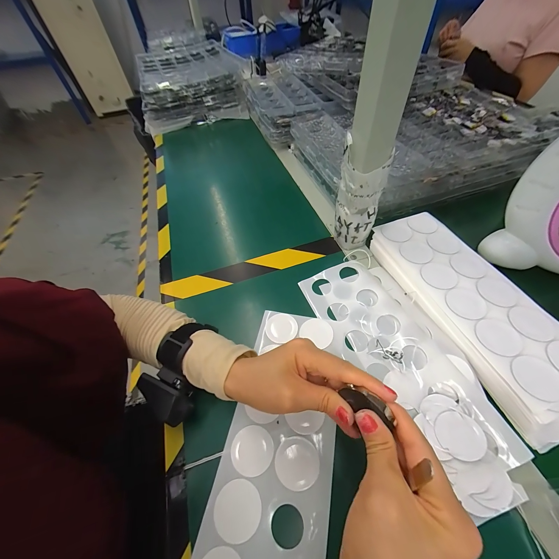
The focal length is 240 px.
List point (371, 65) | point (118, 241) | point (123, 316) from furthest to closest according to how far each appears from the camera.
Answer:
1. point (118, 241)
2. point (123, 316)
3. point (371, 65)

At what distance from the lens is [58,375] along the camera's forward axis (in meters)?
0.223

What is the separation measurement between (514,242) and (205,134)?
2.762ft

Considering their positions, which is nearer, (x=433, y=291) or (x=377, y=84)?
(x=377, y=84)

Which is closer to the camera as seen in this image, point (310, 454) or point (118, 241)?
point (310, 454)

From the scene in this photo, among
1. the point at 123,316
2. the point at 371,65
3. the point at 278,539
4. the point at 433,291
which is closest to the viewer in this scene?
the point at 278,539

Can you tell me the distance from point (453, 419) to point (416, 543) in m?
0.160

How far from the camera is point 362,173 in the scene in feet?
0.975

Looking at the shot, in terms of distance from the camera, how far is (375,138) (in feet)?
0.883

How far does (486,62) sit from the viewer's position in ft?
2.883

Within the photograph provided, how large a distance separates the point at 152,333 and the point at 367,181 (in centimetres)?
31.0

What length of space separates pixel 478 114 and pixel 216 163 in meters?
0.725

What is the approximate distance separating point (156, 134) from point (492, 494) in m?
0.987

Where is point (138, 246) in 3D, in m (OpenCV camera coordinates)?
(-0.910, -0.214, 1.573)

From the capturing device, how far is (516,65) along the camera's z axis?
0.843 m

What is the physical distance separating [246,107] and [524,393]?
2.988 ft

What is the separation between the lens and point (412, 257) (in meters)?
0.348

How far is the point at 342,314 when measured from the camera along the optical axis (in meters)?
0.336

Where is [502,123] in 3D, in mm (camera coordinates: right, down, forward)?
(437, -305, 478)

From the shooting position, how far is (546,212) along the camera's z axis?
0.298 meters

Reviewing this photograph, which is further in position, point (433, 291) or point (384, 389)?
point (433, 291)

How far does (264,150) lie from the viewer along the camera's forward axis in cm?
76.6

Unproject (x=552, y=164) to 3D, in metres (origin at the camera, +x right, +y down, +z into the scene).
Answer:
(0.316, -0.133, 0.283)
